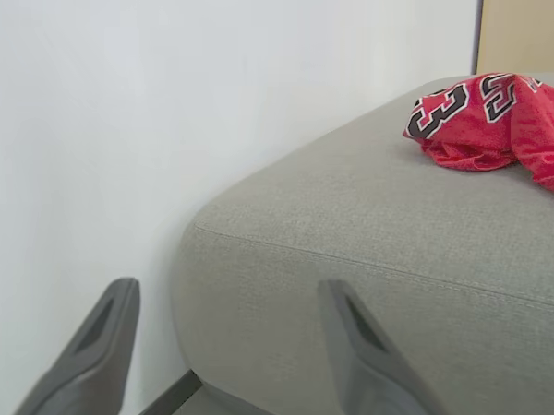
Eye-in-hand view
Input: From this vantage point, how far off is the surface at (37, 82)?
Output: 17 inches
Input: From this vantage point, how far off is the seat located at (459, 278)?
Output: 15 inches
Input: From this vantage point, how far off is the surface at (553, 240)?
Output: 15 inches
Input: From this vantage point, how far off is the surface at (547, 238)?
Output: 15 inches
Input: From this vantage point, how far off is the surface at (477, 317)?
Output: 14 inches
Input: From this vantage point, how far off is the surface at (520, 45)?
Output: 61 inches
